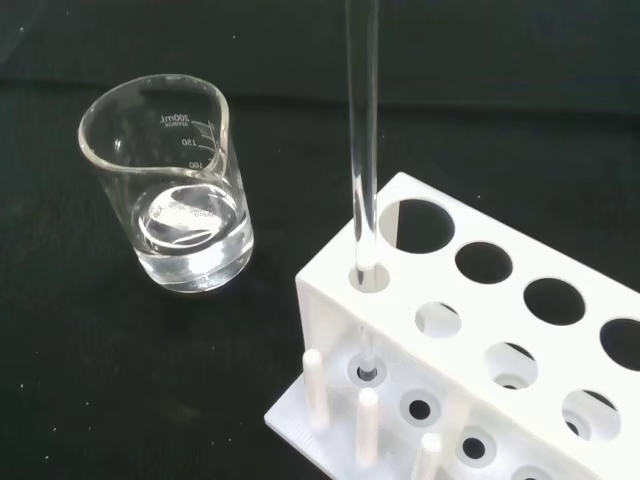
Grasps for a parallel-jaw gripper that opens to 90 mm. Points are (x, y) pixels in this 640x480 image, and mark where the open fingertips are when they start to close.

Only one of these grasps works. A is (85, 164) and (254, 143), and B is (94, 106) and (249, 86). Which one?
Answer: A

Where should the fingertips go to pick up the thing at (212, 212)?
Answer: [[76, 194], [257, 141]]

